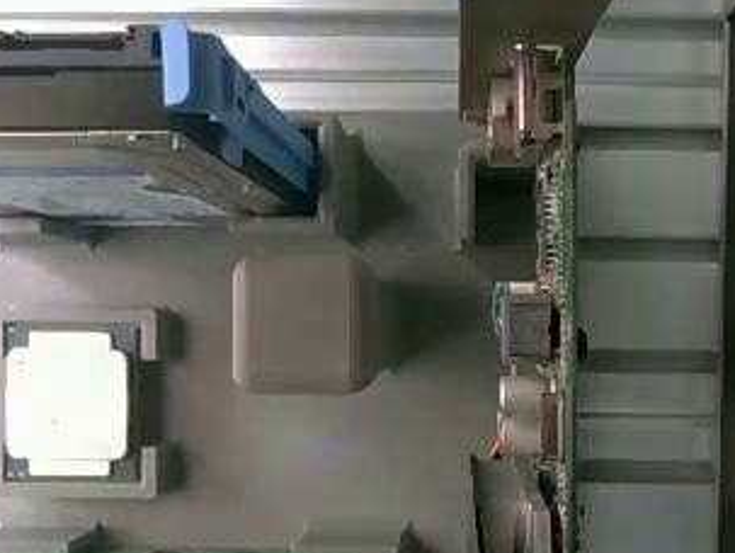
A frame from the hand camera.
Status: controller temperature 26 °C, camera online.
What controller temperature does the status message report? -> The controller temperature is reported as 26 °C.
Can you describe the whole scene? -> A grey moulded tray holds a metal-topped processor chip at the lower left and a drive-like unit with a blue end piece at the upper left. On the right, a green circuit board with electronic components stands on edge. Ridged metal surfaces are visible along the top and right side.
How far into the scene is the gpu at 544,348, counting from the camera? Spell it out. -> Fifteen centimetres
Based on this photo, what's the distance between the spot at pixel 651,272 and the grey tray at 311,542? Spell it out. -> Fifteen centimetres
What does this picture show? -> It shows computer parts placed in a grey moulded tray, seen from above.
Range to the grey tray at 311,542? Spell it out. -> Thirty-two centimetres
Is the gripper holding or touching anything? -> No gripper fingers can be clearly made out, so I can't tell whether it is holding or touching anything.
